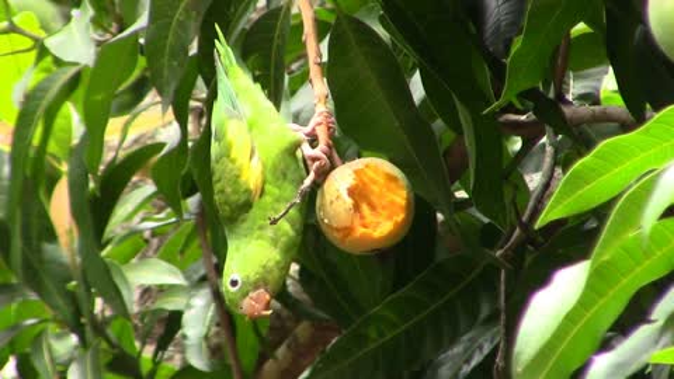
The mango leaf located at [23, 145] appears at a camera distance of 142 cm.
